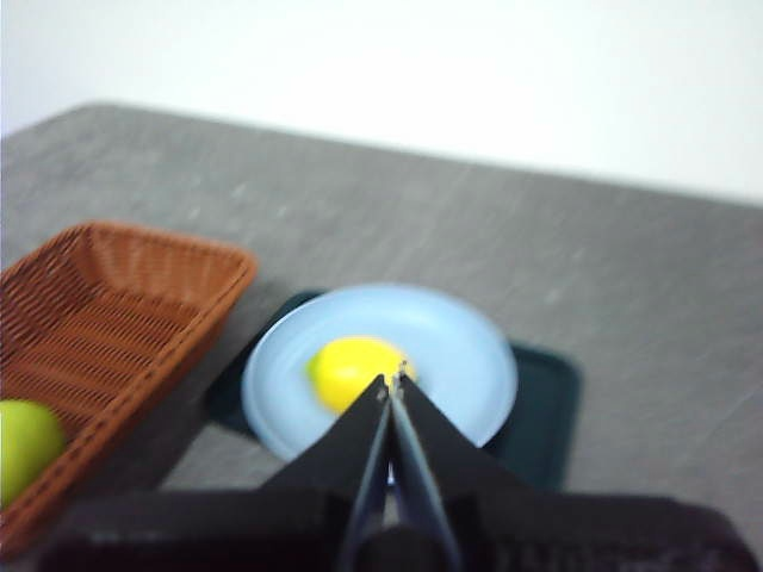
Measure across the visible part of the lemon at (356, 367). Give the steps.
Actual span: about 6.3 cm
Opposite edges: (314, 387), (397, 348)
Apparent span = sqrt((397 - 314)^2 + (387 - 348)^2) = 92 px
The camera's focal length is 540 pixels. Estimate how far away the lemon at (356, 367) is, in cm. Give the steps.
Distance from the camera = focal length * actual span / apparent span = 540 * 6.3 / 92 = 37.0 cm
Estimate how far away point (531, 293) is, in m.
0.516
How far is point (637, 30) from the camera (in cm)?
59.9
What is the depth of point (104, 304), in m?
0.481
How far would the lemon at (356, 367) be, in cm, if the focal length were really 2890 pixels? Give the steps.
Distance from the camera = focal length * actual span / apparent span = 2890 * 6.3 / 92 = 197.9 cm
